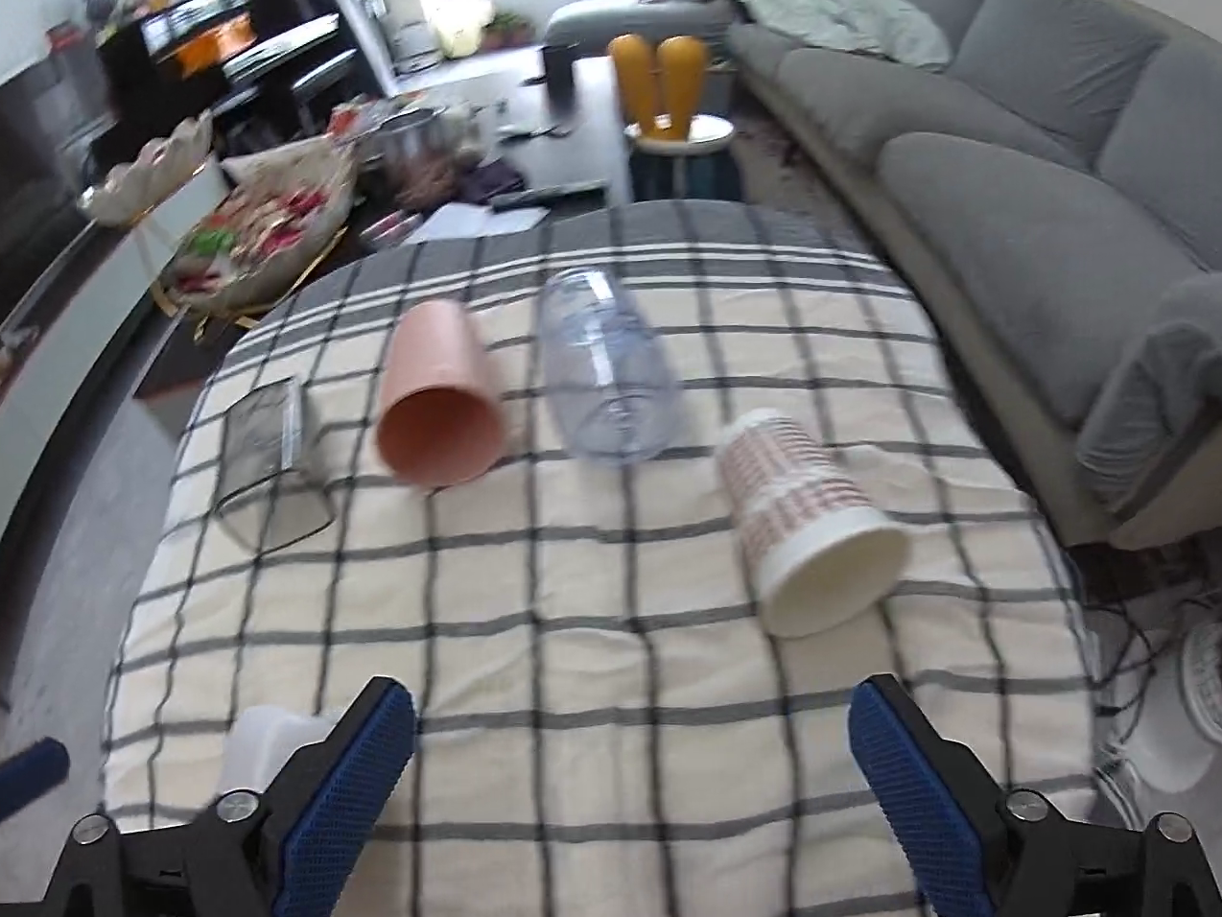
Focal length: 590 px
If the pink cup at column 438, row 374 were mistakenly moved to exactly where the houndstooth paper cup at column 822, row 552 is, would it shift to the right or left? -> right
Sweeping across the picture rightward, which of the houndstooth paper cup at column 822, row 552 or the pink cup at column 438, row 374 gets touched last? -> the houndstooth paper cup
